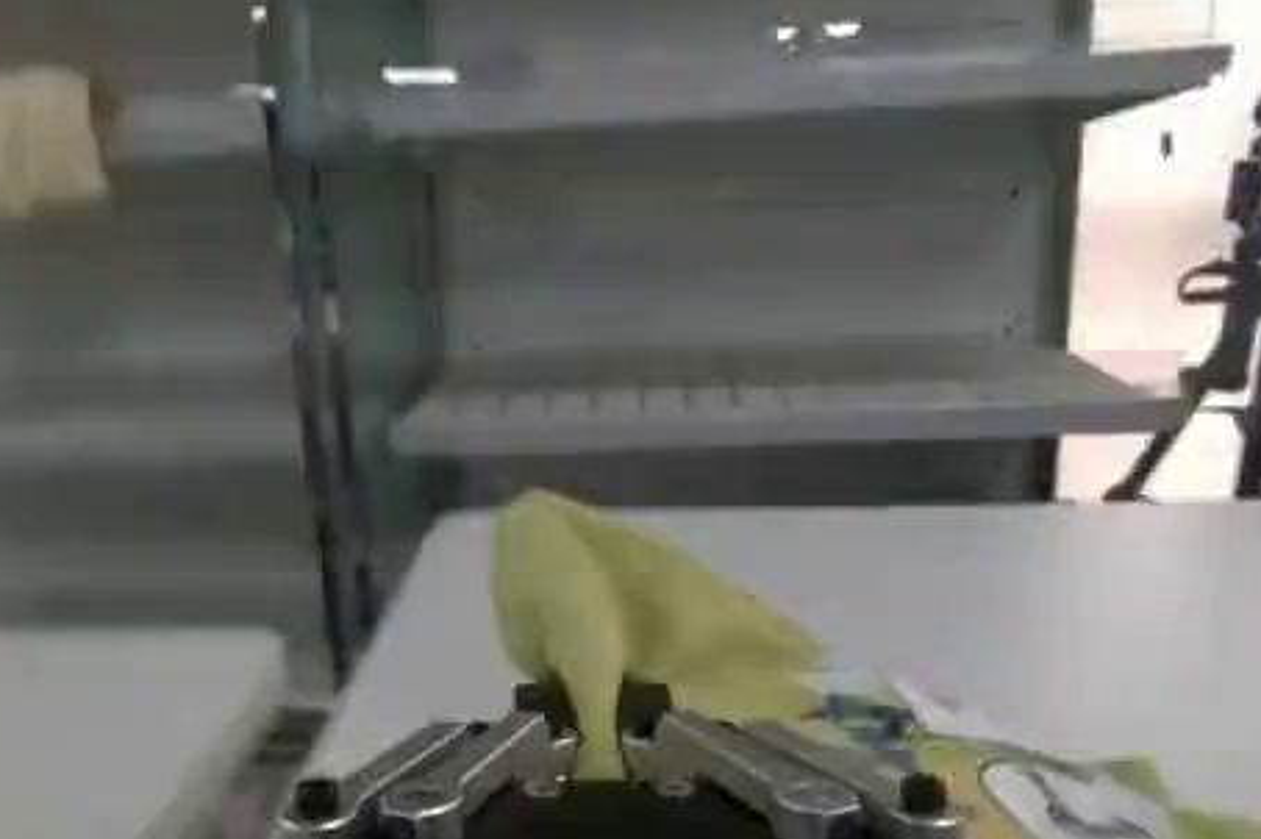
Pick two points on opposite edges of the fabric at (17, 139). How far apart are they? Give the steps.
Physical size ≈ 15.4 cm
Edges: (6, 74), (30, 214)
Size in pixels = √((30 - 6)² + (214 - 74)²) = 142 px
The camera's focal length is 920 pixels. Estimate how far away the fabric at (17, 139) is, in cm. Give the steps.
Distance = focal length · physical size / size in pixels = 920 · 15.4 / 142 = 99.8 cm
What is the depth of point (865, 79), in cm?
93.2
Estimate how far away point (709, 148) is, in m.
1.312
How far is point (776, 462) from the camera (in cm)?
140.0
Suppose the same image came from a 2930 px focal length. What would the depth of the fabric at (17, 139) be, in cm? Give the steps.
Distance = focal length · physical size / size in pixels = 2930 · 15.4 / 142 = 317.8 cm
